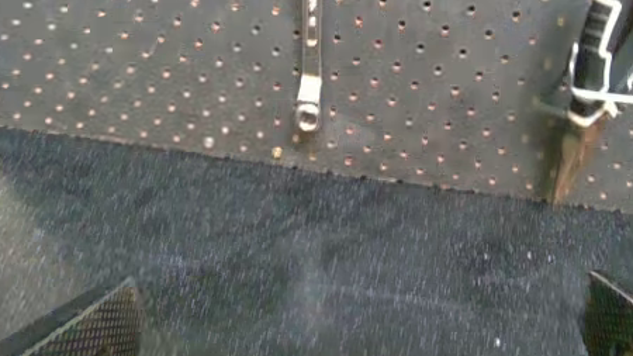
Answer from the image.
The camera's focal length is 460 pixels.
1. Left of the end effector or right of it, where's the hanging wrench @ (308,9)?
left
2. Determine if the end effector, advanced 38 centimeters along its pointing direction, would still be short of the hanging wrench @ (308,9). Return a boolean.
False
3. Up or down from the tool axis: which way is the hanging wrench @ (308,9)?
Up
